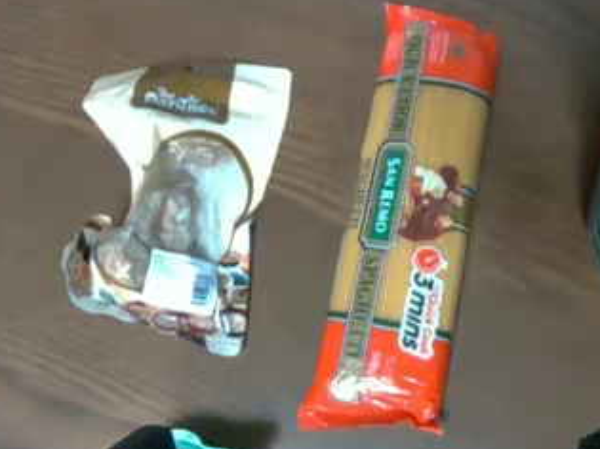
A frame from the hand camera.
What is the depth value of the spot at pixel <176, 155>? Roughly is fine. 47 cm
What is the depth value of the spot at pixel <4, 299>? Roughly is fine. 50 cm
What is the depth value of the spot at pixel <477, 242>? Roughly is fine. 44 cm
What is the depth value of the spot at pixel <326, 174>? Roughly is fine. 48 cm
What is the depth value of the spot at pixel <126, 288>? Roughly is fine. 44 cm
